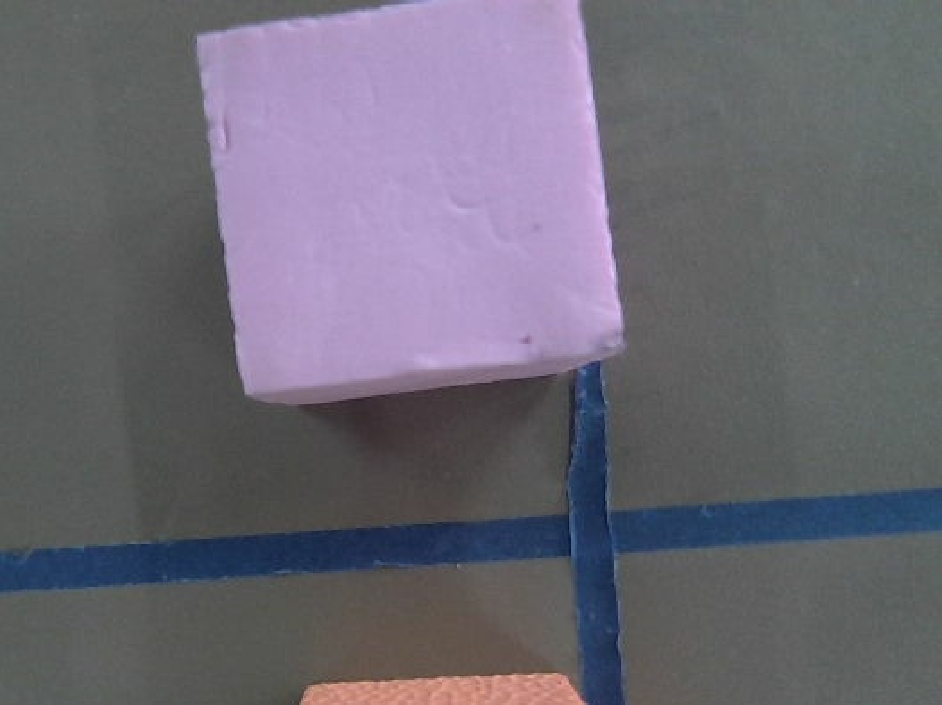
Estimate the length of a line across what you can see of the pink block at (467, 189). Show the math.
Actual size ≈ 6.1 cm
Edges: (222, 222), (600, 172)
Apparent size = √((600 - 222)² + (222 - 172)²) = 381 px
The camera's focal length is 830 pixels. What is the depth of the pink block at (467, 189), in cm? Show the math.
Distance from the camera = focal length · actual size / apparent size = 830 · 6.1 / 381 = 13.3 cm
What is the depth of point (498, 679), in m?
0.186
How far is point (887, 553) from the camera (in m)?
0.188
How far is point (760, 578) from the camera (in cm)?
18.9
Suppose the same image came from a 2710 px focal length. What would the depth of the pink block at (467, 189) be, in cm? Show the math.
Distance from the camera = focal length · actual size / apparent size = 2710 · 6.1 / 381 = 43.4 cm
